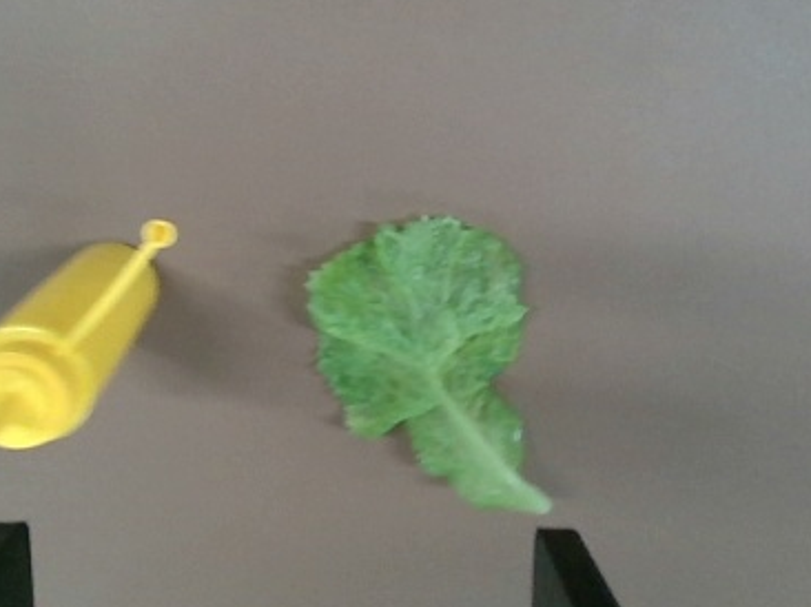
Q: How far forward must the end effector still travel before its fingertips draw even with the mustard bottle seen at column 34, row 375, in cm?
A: 14.1 centimetres
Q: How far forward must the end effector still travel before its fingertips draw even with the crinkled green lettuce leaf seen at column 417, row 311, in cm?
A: 27.5 centimetres
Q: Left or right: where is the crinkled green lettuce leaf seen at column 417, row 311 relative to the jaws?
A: right
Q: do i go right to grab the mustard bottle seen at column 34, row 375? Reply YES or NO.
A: NO
